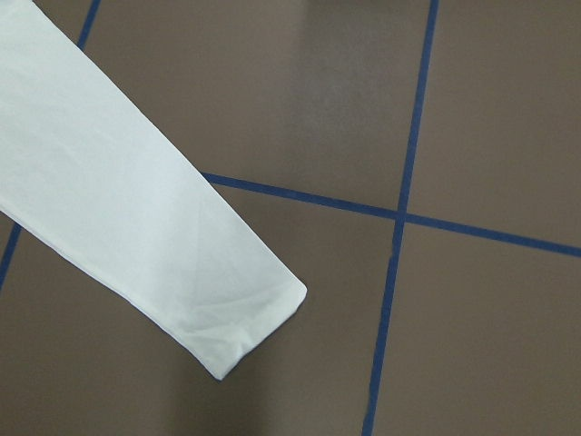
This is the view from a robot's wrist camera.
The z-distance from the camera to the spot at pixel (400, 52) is 49.1 centimetres.
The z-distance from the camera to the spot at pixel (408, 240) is 44.7 centimetres.
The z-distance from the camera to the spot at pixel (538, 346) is 42.6 centimetres.
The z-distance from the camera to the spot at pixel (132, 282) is 43.7 centimetres.
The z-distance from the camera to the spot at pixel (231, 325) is 42.8 centimetres.
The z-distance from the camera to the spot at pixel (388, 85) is 48.3 centimetres.
